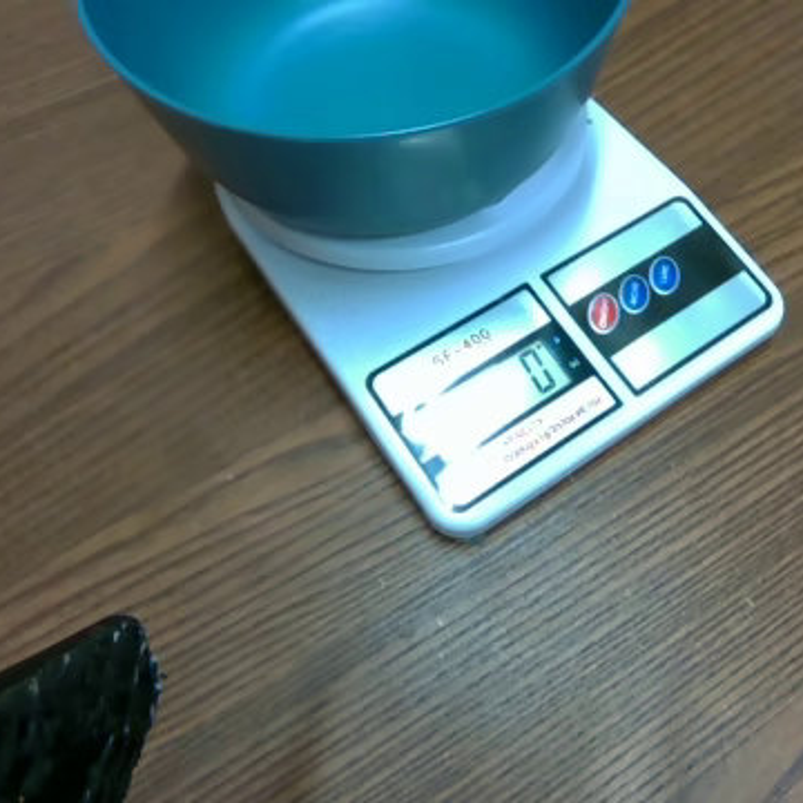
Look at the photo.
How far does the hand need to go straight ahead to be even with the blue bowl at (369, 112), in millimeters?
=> 218 millimeters.
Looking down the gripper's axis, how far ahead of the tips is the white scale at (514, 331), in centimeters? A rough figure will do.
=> About 16 centimeters along the axis.
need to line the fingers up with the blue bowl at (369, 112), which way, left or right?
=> Confirmed: left.
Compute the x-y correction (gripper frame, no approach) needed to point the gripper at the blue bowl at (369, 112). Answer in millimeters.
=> Go 52 millimeters left and 51 millimeters up.
